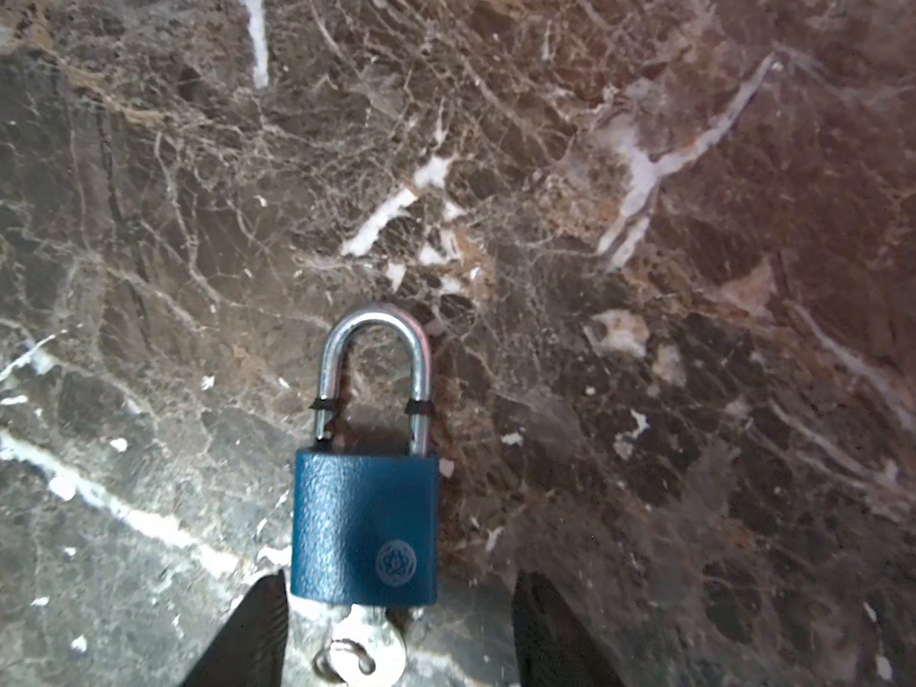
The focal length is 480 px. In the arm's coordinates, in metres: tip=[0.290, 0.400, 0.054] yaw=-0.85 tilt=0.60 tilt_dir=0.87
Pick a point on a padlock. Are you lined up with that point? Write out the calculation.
Padlock: pixel (362, 528)
Going straight down, the gripper lands at: (400, 560)
Offset right in the picture ≈ -0.010 m
Offset up in the picture ≈ 0.007 m
Picture right, in the arm's axes = (cos(yaw), sin(yaw)) = (cos(-0.85), sin(-0.85)) = (0.660, -0.751)
Picture up, in the arm's axes = (-sin(yaw), cos(yaw)) = (0.751, 0.660)
Move = offset right × picture right + offset up × picture up = -0.010 × (0.660, -0.751) + 0.007 × (0.751, 0.660) = (-0.001, 0.012) m
Target = tip + move = (0.290, 0.400) + (-0.001, 0.012) = (0.289, 0.412) m
Length of the move = √((-0.001)² + 0.012²) = 0.012 m
Lined up (within 0.02 m)? 0.012 < 0.02, so yes
